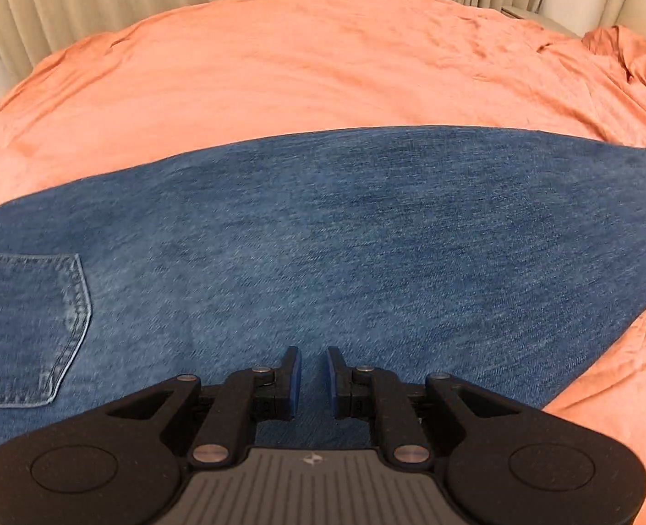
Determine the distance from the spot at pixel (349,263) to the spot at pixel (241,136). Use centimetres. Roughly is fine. approx. 15 centimetres
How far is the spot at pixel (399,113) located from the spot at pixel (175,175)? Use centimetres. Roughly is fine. approx. 20 centimetres
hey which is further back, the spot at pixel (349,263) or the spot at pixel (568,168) the spot at pixel (568,168)
